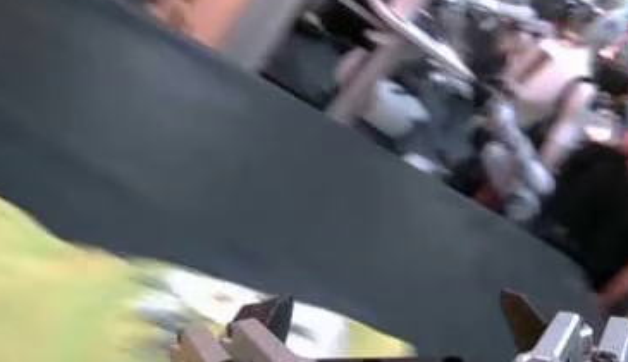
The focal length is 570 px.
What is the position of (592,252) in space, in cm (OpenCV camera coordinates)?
(157.5, 40.4, 303.8)

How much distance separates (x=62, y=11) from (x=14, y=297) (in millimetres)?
291

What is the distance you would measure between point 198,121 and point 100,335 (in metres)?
0.244

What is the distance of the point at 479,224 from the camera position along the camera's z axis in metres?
0.745

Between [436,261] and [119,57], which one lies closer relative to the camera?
[119,57]

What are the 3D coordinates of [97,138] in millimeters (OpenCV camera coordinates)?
(-145, -29, 400)

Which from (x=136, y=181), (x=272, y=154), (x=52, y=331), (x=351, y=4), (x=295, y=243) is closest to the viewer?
(x=52, y=331)

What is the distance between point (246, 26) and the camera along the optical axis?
1.247m

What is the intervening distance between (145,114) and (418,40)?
1.109 metres

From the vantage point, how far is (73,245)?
325 millimetres

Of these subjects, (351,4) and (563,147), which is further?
(351,4)

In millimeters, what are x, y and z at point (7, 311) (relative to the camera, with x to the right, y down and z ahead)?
(-135, 58, 269)

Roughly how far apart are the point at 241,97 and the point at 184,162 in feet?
0.498

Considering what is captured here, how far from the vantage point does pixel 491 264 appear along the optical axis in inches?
26.52

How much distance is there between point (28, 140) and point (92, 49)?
0.450 feet

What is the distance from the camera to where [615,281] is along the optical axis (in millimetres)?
2929

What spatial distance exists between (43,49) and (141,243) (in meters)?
0.179

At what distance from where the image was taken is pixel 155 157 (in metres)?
0.422

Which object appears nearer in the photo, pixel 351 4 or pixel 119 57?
pixel 119 57

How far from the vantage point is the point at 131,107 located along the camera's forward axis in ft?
1.467

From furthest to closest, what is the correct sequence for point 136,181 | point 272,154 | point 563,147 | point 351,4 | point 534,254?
point 351,4, point 563,147, point 534,254, point 272,154, point 136,181

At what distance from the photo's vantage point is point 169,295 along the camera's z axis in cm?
31.8

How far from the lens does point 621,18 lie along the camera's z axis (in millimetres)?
1947
